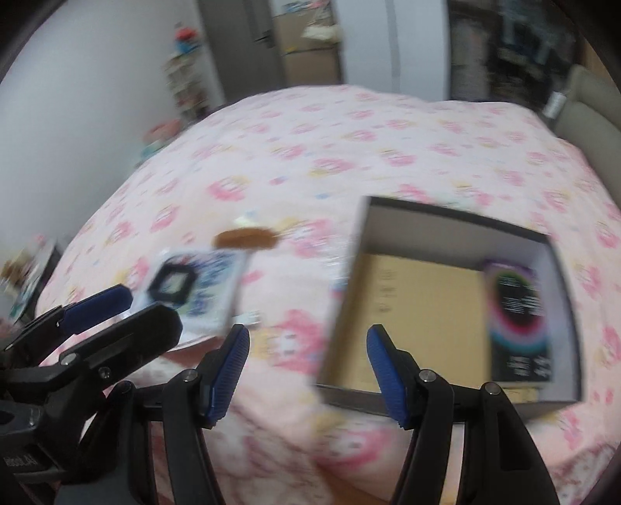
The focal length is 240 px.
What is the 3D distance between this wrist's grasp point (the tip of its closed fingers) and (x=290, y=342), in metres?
0.165

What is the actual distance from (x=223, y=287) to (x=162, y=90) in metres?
2.339

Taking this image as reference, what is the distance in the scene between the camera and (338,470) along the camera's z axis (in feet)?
0.591

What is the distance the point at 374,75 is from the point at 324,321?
1.815 m

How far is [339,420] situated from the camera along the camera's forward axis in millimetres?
215

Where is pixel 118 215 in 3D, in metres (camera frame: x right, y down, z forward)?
(-0.550, -0.141, 0.528)

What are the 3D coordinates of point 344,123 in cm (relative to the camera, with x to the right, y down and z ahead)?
(11.5, -44.5, 66.1)

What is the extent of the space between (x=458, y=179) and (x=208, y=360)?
0.562m

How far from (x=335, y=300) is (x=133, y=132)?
220.1cm

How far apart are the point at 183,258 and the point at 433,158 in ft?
1.954

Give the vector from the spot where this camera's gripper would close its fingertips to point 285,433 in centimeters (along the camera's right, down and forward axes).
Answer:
(-2.6, 14.7, 8.4)

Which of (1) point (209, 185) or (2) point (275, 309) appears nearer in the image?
(2) point (275, 309)

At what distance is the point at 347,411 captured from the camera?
22.0 centimetres

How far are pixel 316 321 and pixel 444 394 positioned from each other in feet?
0.789

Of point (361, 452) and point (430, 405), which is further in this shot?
point (361, 452)

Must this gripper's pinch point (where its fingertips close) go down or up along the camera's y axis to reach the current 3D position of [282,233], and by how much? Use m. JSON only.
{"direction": "up", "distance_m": 0.089}

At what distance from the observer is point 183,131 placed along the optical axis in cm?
167.4

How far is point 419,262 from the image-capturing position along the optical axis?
1.020 ft

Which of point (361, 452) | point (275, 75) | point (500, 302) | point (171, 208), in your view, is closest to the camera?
point (361, 452)

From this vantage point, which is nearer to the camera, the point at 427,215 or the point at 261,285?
the point at 427,215

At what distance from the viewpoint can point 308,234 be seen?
1.292ft

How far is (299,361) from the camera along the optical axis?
10.49 inches

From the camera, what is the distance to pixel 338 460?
0.186 meters

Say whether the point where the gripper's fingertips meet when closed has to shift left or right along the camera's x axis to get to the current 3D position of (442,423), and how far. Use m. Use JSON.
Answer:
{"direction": "right", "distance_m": 0.037}

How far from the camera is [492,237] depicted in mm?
256

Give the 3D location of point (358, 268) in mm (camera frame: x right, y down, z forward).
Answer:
(66, 5, 307)

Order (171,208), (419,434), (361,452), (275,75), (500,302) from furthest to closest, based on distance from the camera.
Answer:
(275,75) > (171,208) > (500,302) > (361,452) > (419,434)
